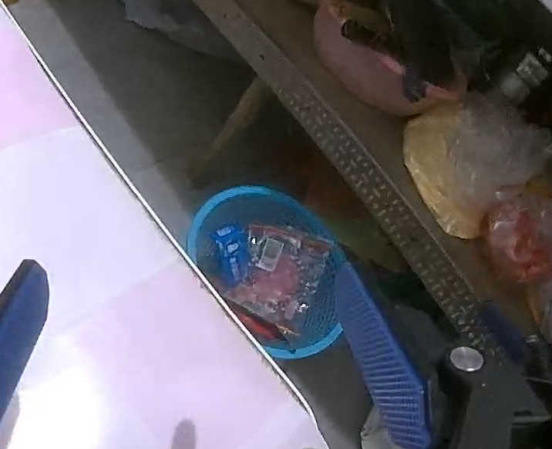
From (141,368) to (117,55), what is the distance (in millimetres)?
932

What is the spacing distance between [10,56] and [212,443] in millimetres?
262

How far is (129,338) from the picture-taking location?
21.7cm

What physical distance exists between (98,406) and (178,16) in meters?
1.079

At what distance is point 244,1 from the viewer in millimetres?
663

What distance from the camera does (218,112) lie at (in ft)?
3.423

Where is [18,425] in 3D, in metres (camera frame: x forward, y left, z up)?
(0.167, 0.103, -0.091)

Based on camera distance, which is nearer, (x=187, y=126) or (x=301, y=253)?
(x=301, y=253)

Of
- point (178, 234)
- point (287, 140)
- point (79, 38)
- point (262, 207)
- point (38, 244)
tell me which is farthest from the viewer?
point (287, 140)

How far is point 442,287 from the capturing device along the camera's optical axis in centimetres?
60.1

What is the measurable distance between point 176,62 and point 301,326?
70.3 centimetres

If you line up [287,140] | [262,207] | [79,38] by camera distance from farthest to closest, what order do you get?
[287,140]
[79,38]
[262,207]

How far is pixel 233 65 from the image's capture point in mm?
1160

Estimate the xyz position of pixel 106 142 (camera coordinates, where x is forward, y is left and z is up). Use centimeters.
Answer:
(84.6, 32.0, 15.2)

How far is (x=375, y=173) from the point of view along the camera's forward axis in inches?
23.92

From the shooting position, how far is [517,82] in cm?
76.2

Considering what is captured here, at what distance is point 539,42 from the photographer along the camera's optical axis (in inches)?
28.44

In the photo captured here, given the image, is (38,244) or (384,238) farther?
(384,238)

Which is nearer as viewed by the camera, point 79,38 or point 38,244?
point 38,244

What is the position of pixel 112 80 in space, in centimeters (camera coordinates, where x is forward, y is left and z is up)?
(93.0, 34.6, 30.3)

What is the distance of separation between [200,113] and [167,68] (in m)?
0.144

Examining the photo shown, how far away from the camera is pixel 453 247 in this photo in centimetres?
59.4
